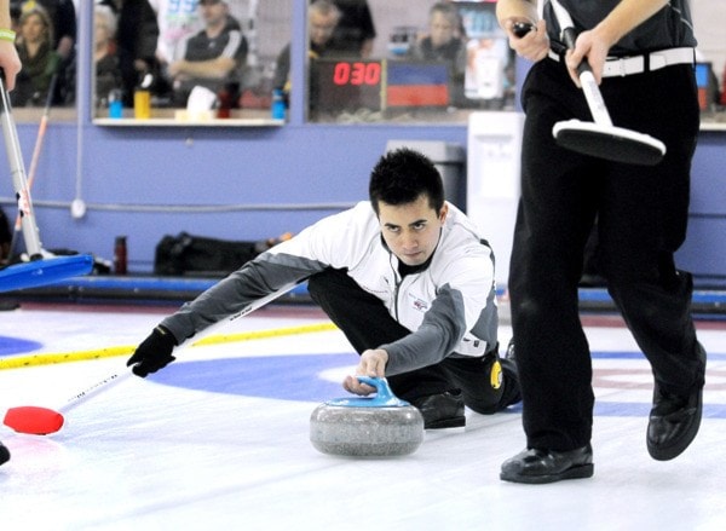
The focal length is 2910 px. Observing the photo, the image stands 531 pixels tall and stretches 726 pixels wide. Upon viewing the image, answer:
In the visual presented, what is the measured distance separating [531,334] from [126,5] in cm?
1436

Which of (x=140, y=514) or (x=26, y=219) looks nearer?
(x=140, y=514)

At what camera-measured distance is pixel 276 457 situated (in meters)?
7.06

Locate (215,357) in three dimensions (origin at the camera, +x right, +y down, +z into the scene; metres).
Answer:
(-0.60, 0.38, 11.91)

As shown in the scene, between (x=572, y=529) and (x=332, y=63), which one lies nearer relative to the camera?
(x=572, y=529)

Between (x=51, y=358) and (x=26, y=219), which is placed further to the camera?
(x=51, y=358)

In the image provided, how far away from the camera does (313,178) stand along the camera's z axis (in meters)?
19.5

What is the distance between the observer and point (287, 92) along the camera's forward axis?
774 inches

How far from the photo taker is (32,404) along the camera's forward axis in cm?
895

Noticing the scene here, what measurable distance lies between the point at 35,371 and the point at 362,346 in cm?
257

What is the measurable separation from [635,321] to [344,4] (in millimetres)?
13267

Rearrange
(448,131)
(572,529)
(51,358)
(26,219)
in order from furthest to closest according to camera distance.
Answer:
(448,131) → (51,358) → (26,219) → (572,529)

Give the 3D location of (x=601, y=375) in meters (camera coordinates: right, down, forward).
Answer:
(0.90, 0.41, 10.92)

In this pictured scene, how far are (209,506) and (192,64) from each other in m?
14.5

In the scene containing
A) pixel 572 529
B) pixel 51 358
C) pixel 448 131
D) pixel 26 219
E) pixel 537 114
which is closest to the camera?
pixel 572 529

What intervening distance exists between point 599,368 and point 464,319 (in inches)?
166

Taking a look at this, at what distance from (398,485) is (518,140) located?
36.9ft

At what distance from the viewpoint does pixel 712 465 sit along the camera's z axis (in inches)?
271

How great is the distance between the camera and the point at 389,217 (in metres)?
7.55

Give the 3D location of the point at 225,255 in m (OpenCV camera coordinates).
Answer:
(-0.90, -0.06, 19.11)

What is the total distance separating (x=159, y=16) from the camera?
20.3 meters

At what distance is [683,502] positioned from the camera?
19.5ft

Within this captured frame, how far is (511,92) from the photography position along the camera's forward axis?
61.4ft
